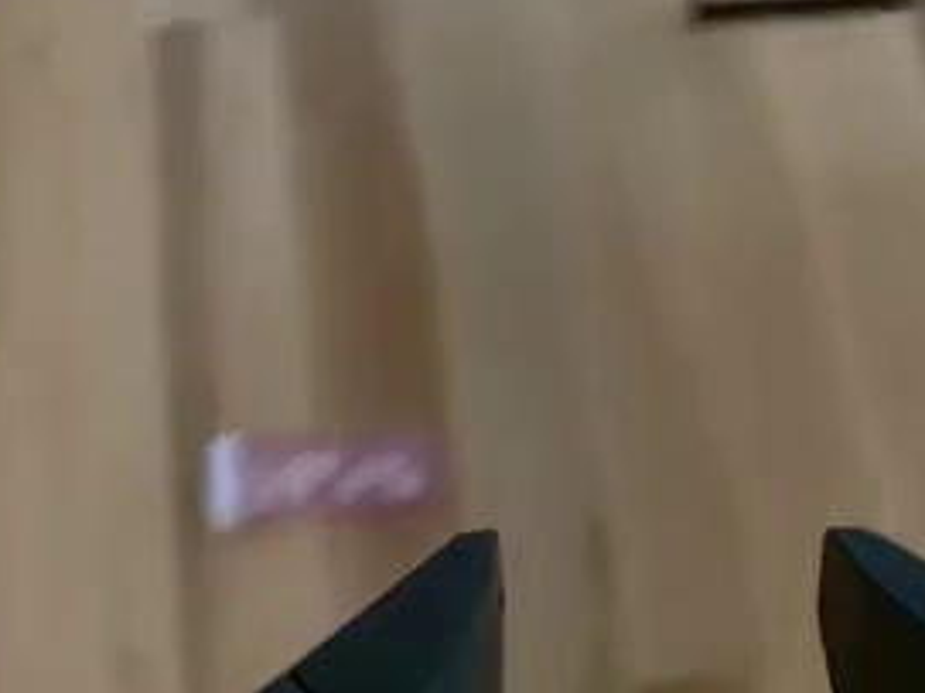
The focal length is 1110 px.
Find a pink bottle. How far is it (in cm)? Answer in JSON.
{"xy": [325, 479], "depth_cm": 34.1}
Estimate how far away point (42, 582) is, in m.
0.322
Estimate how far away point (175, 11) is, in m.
0.389
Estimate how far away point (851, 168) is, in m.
0.401
